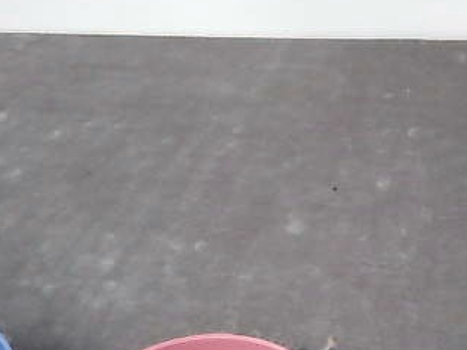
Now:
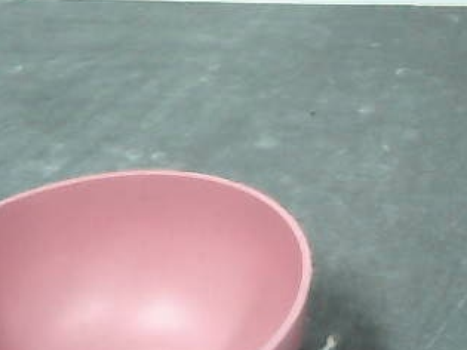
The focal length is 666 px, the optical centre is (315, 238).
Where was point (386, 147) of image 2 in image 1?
[403, 231]
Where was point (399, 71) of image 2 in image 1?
[411, 132]
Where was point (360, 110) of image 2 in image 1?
[378, 184]
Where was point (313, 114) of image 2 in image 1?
[335, 190]
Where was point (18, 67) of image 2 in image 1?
[56, 132]
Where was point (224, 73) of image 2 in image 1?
[249, 136]
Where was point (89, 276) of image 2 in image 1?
out of view
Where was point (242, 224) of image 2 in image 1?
out of view
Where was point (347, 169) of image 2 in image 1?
[370, 260]
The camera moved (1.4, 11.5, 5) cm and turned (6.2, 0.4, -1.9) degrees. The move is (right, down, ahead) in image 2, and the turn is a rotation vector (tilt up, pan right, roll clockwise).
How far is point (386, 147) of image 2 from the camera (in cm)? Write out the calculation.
Match in image 1: (403, 231)
Lens distortion: small
Corrected for the turn = (403, 231) rotated by (-6.2, -0.4, 1.9) degrees = (398, 306)
Parallax in y = 306 - 147 = 159 px
Pixels from centre = 306 - 238 = 68 px
Depth = (focal length * move down - pixels from centre * move ahead) / parallax = (666 * 11.5 - 68 * 5) / 159 = (7659 - 340) / 159 = 7319 / 159 = 46.0 cm
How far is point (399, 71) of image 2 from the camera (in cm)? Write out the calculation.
Match in image 1: (411, 132)
Lens distortion: small
Corrected for the turn = (411, 132) rotated by (-6.2, -0.4, 1.9) degrees = (407, 208)
Parallax in y = 208 - 71 = 137 px
Pixels from centre = 208 - 238 = -30 px
Depth = (focal length * move down - pixels from centre * move ahead) / parallax = (666 * 11.5 - (-30) * 5) / 137 = (7659 - (-150)) / 137 = 7809 / 137 = 57.0 cm
